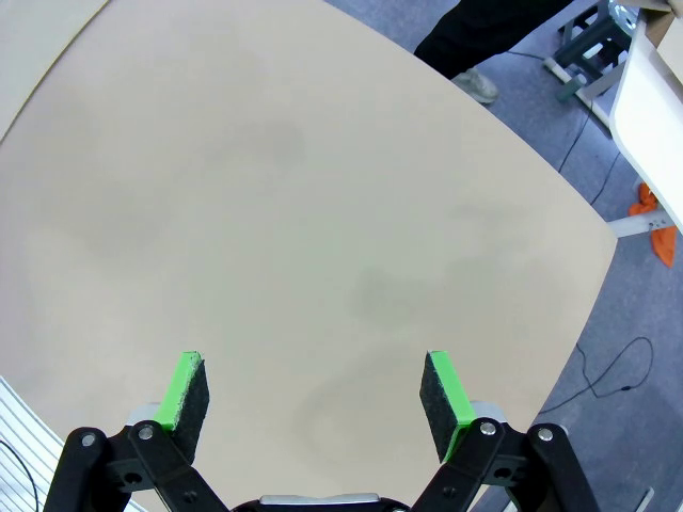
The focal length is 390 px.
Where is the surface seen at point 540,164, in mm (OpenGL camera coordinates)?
(242, 120, -417)

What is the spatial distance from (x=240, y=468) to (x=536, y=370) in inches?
13.23

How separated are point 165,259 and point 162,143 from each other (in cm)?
12.2

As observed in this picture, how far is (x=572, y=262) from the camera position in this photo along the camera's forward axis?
40.8 cm

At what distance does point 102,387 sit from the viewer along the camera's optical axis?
0.329 meters

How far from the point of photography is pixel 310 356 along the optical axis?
0.360m

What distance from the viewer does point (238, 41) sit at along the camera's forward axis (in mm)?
373

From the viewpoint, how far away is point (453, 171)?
0.397 metres

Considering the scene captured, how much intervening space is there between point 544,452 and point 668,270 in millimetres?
2086

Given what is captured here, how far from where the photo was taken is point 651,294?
1410mm

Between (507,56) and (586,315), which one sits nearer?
(586,315)

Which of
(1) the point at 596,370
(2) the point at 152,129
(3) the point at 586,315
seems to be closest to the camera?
(2) the point at 152,129

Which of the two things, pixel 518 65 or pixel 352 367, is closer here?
pixel 352 367

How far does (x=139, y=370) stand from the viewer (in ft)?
1.106

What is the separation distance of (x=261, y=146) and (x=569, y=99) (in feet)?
5.444

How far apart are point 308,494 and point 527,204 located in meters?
0.398

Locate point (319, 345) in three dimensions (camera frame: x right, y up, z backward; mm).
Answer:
(-21, -78, -362)

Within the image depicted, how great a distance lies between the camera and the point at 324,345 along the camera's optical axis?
0.362 meters

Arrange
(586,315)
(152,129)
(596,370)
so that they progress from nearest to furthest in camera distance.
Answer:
(152,129) → (586,315) → (596,370)

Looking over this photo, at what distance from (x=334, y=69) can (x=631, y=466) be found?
2129 millimetres

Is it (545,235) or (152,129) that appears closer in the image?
(152,129)

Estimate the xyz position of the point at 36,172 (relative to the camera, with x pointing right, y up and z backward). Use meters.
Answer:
(-0.347, 0.104, -0.332)

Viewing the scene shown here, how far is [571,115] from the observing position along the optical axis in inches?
55.95
